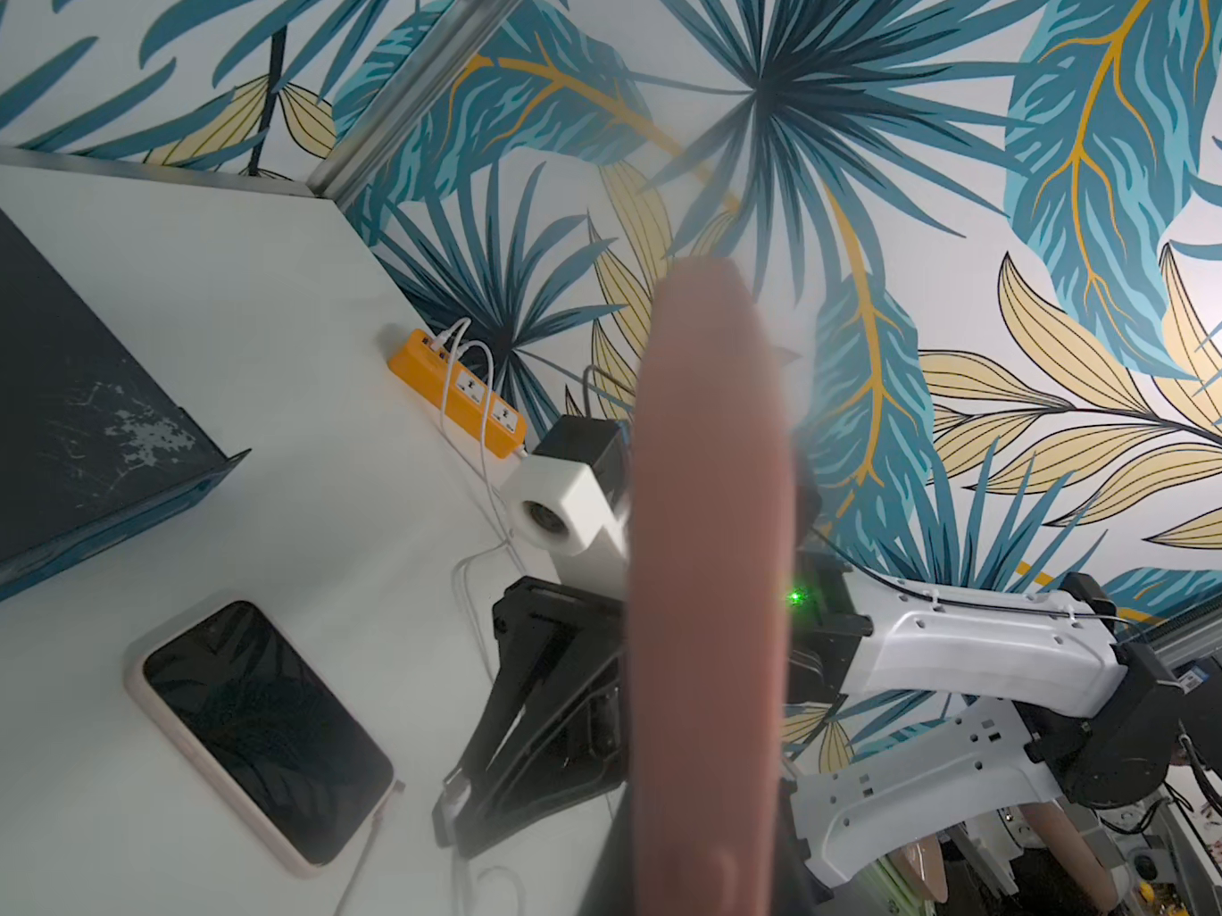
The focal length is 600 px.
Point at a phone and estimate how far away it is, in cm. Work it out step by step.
Pixel: (225, 683)
Opposite edges: (177, 632), (356, 831)
Span in the image = √((356 - 177)² + (831 - 632)²) = 268 px
Physical span ≈ 14.8 cm
Distance from the camera = focal length · physical span / span in the image = 600 · 14.8 / 268 = 33.1 cm
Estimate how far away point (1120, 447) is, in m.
0.672
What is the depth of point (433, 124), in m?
0.704
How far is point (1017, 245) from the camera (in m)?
0.632
